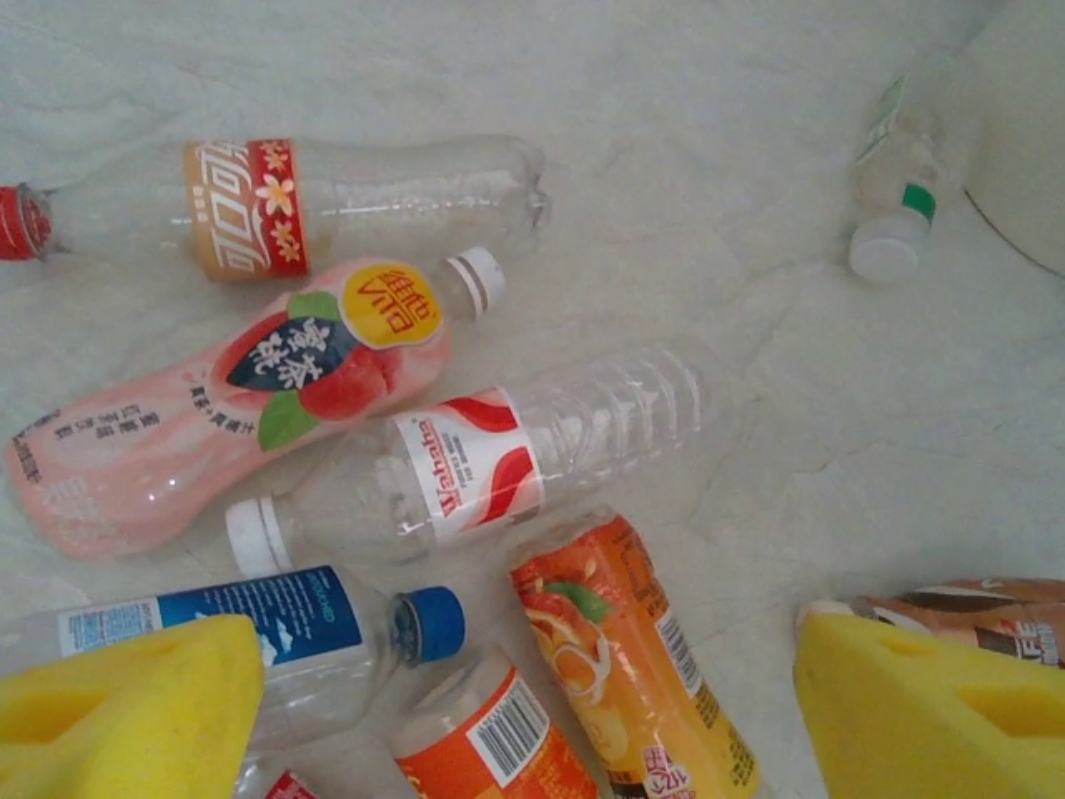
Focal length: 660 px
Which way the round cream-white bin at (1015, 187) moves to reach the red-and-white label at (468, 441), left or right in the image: left.
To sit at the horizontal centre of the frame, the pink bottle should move right.
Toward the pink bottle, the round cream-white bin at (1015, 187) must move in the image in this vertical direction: down.
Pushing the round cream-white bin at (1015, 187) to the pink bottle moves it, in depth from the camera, closer
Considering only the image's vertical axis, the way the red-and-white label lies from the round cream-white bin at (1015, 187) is down.
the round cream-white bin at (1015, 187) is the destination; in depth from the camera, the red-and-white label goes farther
